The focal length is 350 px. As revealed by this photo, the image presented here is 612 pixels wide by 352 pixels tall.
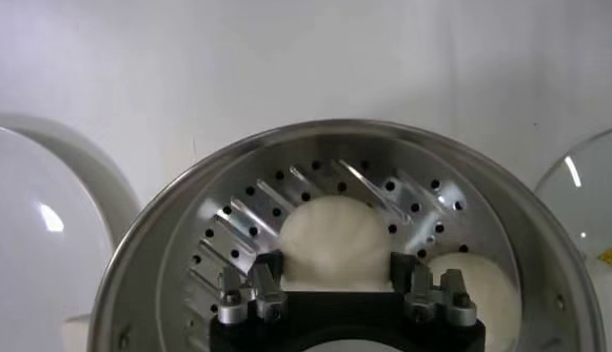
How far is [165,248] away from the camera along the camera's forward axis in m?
0.259

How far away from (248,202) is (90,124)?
0.860ft

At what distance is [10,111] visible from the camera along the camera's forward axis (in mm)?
403

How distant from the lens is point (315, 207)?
236 millimetres

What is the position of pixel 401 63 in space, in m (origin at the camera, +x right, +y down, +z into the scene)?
(0.107, -0.125, 0.380)

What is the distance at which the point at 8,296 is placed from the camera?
0.426 m

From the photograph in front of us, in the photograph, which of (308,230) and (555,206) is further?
(555,206)

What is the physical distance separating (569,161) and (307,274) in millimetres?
354

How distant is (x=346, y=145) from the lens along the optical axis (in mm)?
248

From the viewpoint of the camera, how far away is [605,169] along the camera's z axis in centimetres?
38.0

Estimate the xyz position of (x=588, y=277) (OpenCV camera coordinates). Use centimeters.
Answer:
(15.1, 5.4, 17.6)

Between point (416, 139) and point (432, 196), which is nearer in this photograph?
point (416, 139)

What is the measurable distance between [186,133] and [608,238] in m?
0.503

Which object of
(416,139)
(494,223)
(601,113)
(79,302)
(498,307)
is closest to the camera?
(416,139)

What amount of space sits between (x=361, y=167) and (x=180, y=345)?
201mm

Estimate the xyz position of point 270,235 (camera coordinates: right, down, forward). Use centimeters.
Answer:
(-2.7, 4.5, 26.0)

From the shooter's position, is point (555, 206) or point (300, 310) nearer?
point (300, 310)

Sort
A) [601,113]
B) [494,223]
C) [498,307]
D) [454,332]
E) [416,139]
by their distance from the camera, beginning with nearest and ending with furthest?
[454,332]
[416,139]
[498,307]
[494,223]
[601,113]

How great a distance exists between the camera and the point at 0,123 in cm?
40.6

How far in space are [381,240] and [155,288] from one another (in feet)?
0.565

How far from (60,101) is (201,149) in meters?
0.168

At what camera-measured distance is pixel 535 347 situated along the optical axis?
9.37 inches

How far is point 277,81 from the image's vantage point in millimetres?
388
